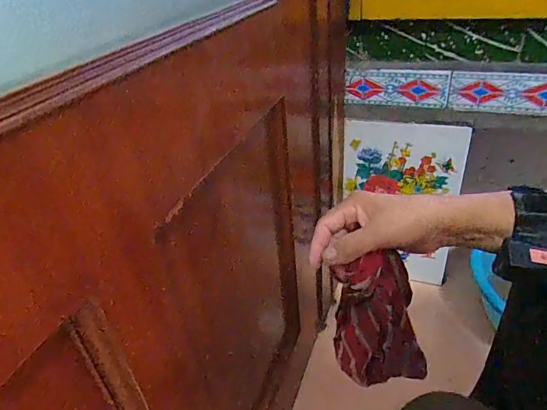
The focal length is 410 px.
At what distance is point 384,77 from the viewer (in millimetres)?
745

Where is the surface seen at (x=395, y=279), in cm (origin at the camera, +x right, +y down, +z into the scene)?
(11.3, 6.9, 37.8)

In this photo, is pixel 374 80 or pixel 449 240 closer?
pixel 449 240

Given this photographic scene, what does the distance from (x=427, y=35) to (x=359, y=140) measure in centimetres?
22.1

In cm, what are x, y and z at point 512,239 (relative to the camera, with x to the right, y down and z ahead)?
(20.3, 2.9, 34.8)

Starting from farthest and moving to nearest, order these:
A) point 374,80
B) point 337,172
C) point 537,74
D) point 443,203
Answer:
point 337,172 → point 374,80 → point 537,74 → point 443,203

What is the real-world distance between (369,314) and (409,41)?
20.88 inches

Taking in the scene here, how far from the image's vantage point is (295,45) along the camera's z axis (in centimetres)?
66.7

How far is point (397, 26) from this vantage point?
69.5cm

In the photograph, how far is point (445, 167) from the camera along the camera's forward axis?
0.788 m

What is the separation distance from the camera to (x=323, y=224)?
0.388 m

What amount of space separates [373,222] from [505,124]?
0.480m

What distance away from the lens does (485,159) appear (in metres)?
0.758

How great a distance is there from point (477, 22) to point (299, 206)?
0.474 metres

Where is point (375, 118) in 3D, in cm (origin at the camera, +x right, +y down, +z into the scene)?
(19.7, -16.7, 79.2)

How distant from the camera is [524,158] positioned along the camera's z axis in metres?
0.756

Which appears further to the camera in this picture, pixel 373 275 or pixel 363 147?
pixel 363 147

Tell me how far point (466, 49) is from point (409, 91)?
11.1cm

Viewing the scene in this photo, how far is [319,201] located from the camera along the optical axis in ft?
2.948

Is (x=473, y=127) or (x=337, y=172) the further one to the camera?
(x=337, y=172)

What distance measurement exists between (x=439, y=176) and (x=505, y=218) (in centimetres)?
46.9

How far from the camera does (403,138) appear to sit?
2.597 feet

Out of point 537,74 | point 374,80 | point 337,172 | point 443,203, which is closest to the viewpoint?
point 443,203
